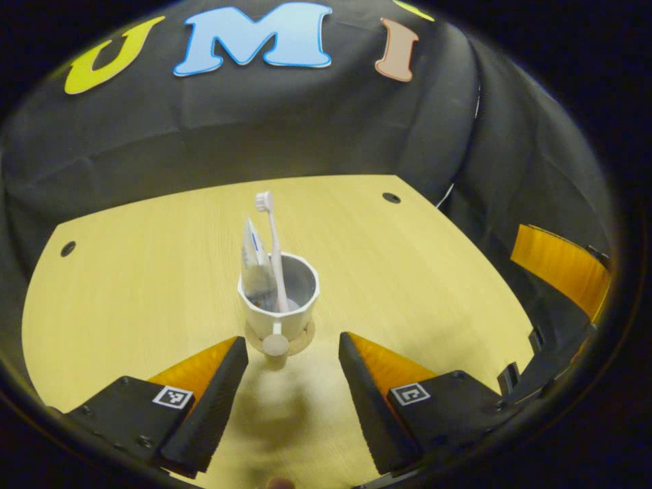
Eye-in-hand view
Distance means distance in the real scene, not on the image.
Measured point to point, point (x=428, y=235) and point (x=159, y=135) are 691 mm apart.
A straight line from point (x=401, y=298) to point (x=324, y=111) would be 507 mm long.
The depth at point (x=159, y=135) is 336 mm.
